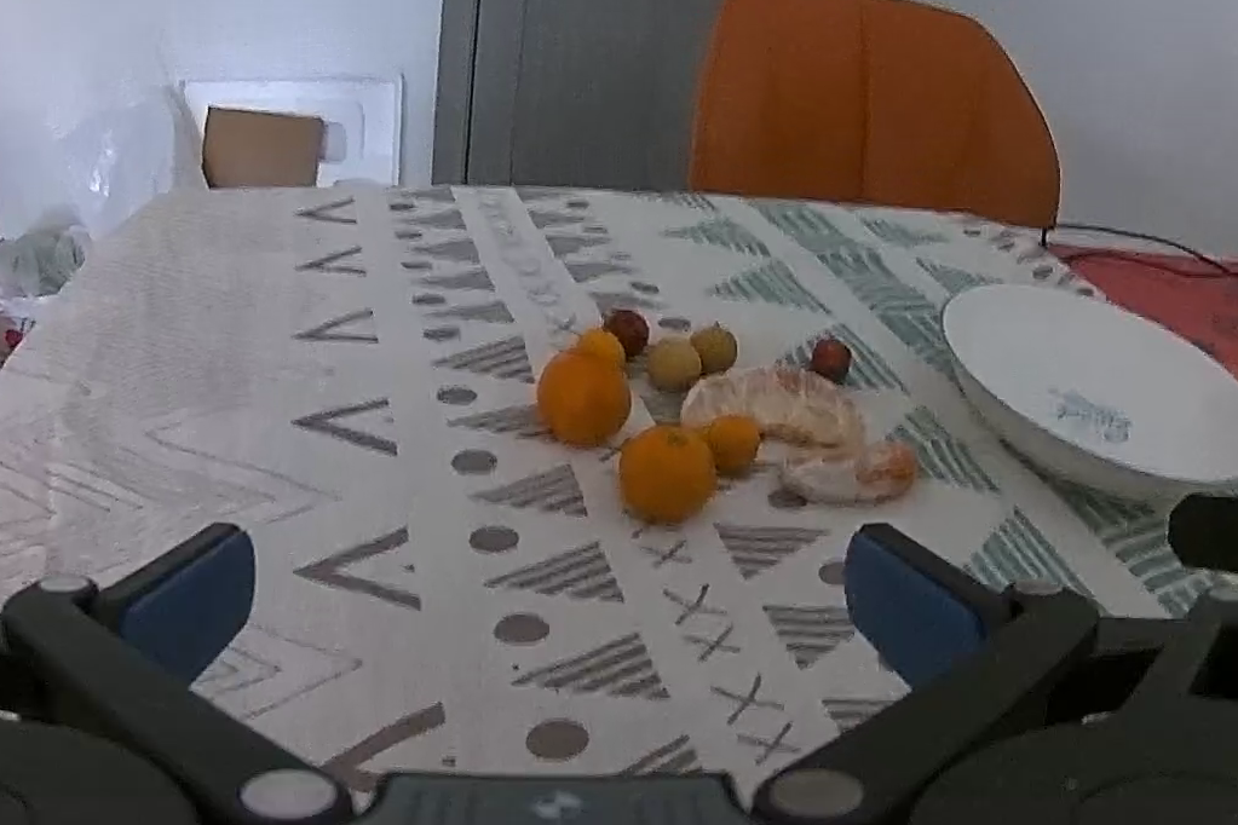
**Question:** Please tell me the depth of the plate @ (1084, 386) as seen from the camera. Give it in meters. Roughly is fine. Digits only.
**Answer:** 0.46

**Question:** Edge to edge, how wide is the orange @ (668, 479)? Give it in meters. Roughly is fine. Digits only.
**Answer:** 0.04

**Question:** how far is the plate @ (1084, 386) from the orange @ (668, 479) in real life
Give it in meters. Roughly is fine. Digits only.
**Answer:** 0.29

